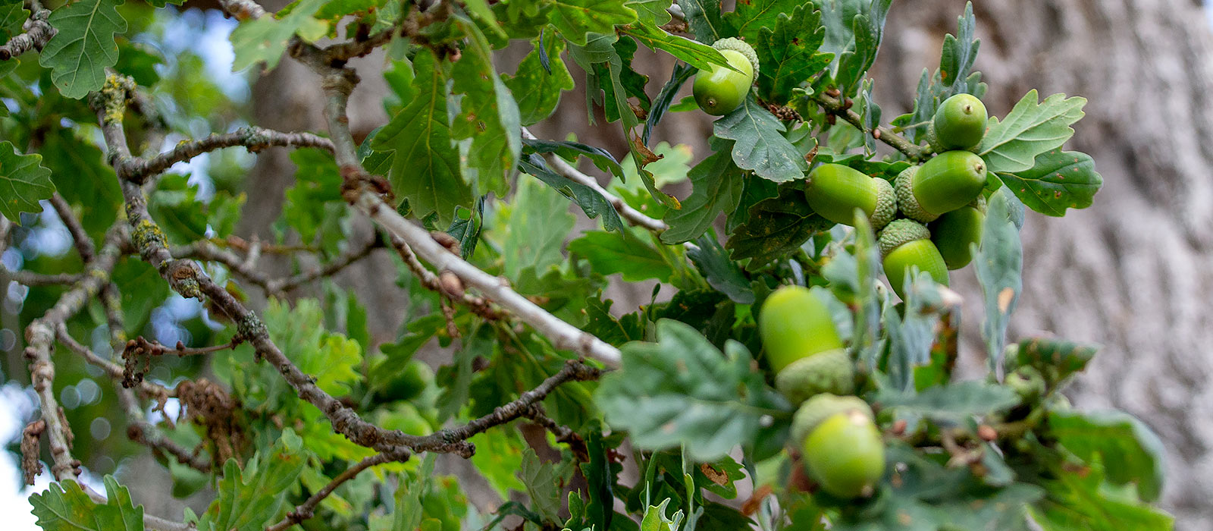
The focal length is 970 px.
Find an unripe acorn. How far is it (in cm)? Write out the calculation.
Pixel: (849, 196)
Edge pixels: (806, 183), (897, 208)
Size in pixels = √((897 - 806)² + (208 - 183)²) = 94 px
True size ≈ 2.6 cm
Distance = focal length × true size / size in pixels = 970 × 2.6 / 94 = 26.8 cm
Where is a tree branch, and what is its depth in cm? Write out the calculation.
Pixel: (220, 142)
Edge pixels: (115, 166), (331, 142)
Size in pixels = √((331 - 115)² + (166 - 142)²) = 217 px
True size ≈ 7.4 cm
Distance = focal length × true size / size in pixels = 970 × 7.4 / 217 = 33.1 cm
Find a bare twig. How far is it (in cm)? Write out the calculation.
Pixel: (45, 346)
Edge pixels: (54, 476), (111, 229)
Size in pixels = √((111 - 54)² + (476 - 229)²) = 253 px
True size ≈ 9.1 cm
Distance = focal length × true size / size in pixels = 970 × 9.1 / 253 = 34.9 cm
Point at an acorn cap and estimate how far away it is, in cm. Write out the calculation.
Pixel: (824, 413)
Edge pixels: (792, 425), (863, 399)
Size in pixels = √((863 - 792)² + (425 - 399)²) = 76 px
True size ≈ 1.4 cm
Distance = focal length × true size / size in pixels = 970 × 1.4 / 76 = 17.9 cm
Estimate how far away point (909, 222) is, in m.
0.26
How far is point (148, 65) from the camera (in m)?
0.45
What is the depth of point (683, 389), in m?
0.19
